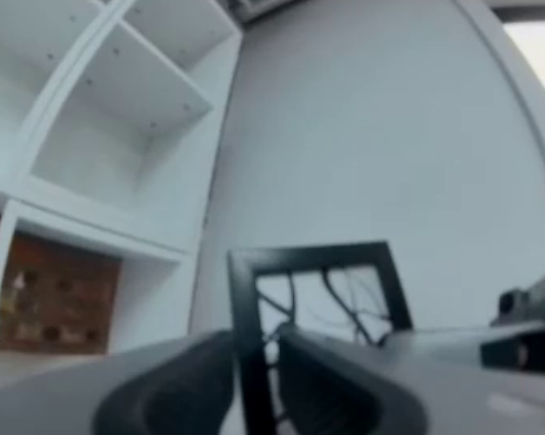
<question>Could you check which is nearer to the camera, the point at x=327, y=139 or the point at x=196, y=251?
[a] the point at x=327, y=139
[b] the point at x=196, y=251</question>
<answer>[b]</answer>
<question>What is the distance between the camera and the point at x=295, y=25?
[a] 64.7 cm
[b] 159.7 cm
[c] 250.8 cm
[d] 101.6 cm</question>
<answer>[d]</answer>
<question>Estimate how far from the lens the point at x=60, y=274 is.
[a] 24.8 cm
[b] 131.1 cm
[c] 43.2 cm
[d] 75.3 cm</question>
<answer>[c]</answer>
